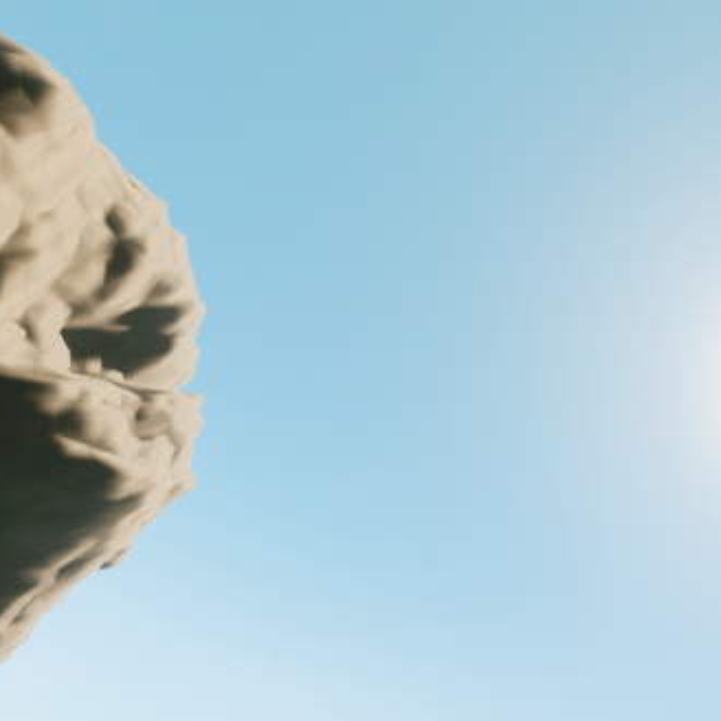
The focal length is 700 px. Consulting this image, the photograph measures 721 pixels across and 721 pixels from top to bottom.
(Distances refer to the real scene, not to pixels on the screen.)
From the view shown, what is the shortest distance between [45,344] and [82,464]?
522cm

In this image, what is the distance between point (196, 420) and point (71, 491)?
7.86 m

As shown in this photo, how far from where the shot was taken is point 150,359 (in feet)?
123

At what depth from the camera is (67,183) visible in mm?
29128

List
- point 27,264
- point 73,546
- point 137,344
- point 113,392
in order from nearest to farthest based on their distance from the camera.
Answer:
point 27,264 < point 113,392 < point 73,546 < point 137,344

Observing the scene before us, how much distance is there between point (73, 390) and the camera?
29095 millimetres

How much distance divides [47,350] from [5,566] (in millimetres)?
9903

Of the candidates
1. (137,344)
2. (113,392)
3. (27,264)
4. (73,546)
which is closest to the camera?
(27,264)

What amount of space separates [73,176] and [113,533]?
1647cm

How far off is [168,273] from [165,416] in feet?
22.6

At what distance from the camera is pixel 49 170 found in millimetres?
27557

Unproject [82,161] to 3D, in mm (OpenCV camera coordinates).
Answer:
(-10590, -7581, 29499)

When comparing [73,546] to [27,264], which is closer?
[27,264]

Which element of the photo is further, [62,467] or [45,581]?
[45,581]

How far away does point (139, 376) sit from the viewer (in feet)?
124

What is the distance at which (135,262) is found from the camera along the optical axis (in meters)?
33.0

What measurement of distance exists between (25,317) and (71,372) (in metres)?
3.48

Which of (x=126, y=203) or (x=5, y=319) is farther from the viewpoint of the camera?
(x=126, y=203)

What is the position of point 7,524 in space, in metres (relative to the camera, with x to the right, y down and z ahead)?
(-14.33, 6.97, 30.58)

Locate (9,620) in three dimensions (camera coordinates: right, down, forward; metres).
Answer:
(-16.40, 12.62, 34.89)

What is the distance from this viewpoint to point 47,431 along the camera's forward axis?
2883 centimetres

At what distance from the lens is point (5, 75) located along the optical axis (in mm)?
26052

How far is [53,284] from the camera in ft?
99.5
